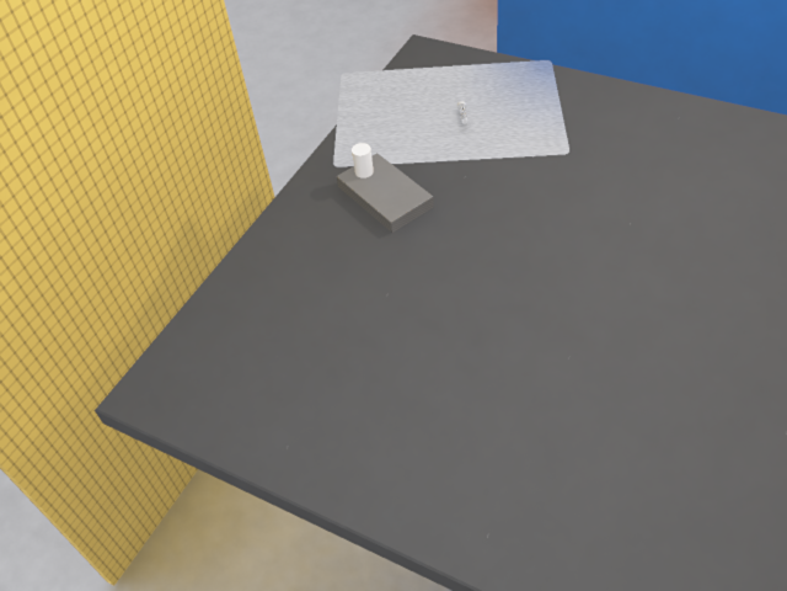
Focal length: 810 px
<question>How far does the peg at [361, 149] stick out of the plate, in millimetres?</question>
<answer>35</answer>
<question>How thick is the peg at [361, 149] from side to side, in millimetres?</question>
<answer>22</answer>
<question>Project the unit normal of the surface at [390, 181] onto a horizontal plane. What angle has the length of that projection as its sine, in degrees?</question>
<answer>0</answer>
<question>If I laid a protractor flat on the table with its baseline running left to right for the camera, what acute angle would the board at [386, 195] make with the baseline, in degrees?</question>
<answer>52</answer>
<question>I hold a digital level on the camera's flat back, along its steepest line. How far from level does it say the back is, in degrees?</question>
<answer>40</answer>
